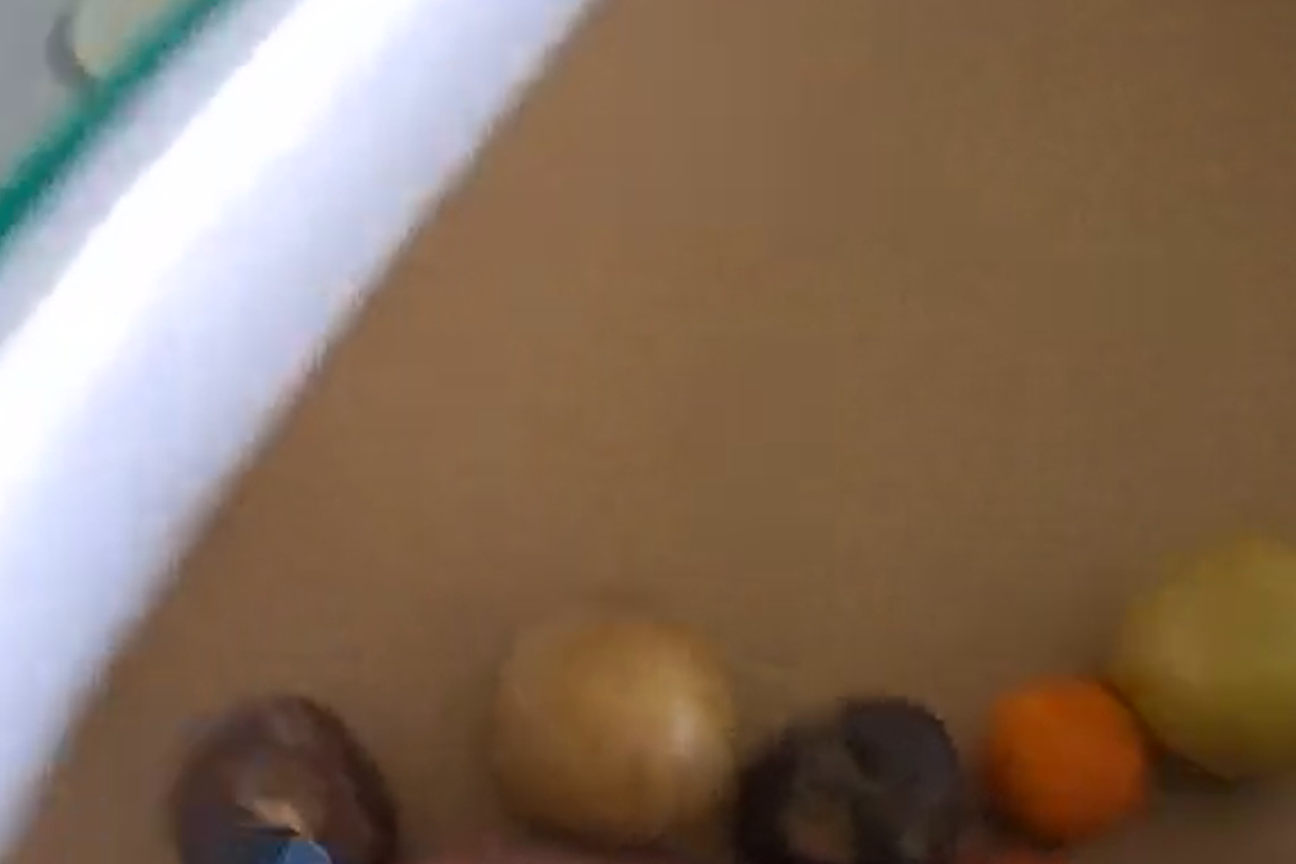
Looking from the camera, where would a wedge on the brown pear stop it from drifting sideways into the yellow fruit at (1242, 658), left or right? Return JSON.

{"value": "right"}

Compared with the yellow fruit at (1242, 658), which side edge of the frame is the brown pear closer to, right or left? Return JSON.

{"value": "left"}

